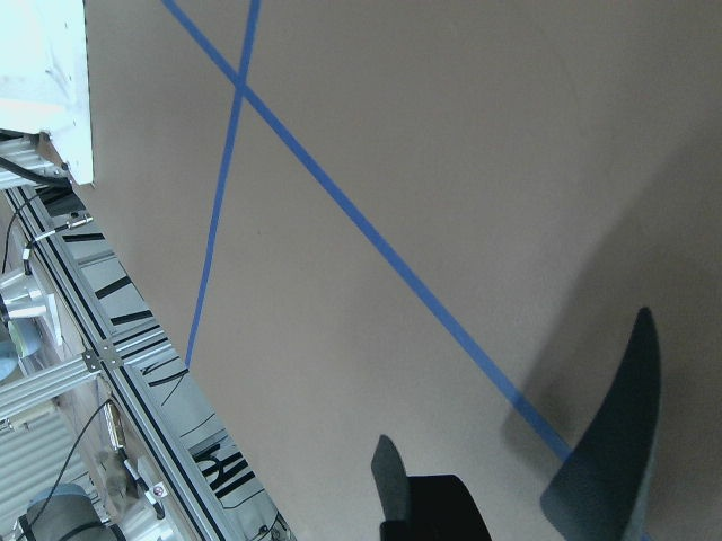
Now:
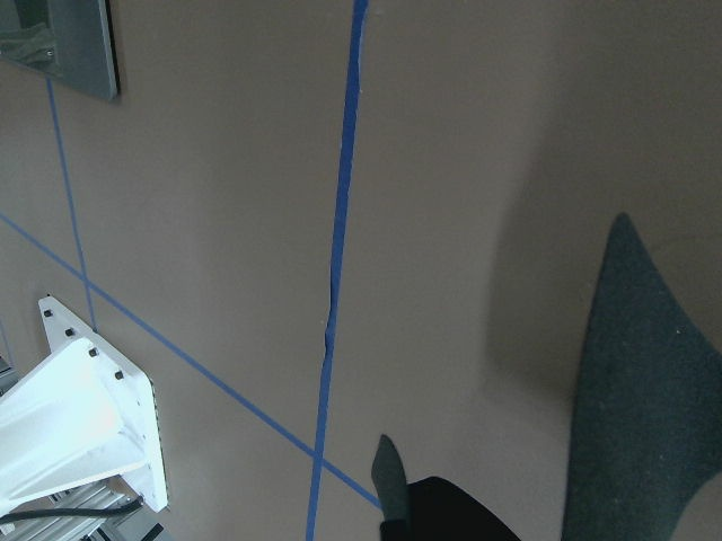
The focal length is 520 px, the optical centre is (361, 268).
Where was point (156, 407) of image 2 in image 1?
[87, 41]
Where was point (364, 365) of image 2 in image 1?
out of view
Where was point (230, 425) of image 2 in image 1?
[156, 53]
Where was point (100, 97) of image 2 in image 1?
out of view
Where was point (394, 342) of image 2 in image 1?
out of view
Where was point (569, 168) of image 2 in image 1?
out of view
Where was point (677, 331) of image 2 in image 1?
out of view
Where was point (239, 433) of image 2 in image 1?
[164, 64]
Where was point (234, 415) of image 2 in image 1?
[161, 36]
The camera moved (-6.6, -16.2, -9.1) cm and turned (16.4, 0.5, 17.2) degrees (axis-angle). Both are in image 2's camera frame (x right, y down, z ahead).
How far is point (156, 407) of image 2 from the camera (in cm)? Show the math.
In image 1: (87, 41)
Lens distortion: small
Without the rotation = (87, 41) rotated by (-16.4, -0.5, -17.2) degrees = (66, 284)
Shift in y = 284 − 407 = -123 px
Pixels from centre = 284 − 268 = 16 px
Depth = (focal length × move down − pixels from centre × move ahead) / shift = (520 × (-16.2) − 16 × (-9.1)) / (-123) = (-8424 − (-145.6)) / (-123) = -8278.4 / (-123) = 67.3 cm
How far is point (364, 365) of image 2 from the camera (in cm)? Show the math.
In image 1: out of view, so can't triangulate
Depth ≈ 39.0 cm
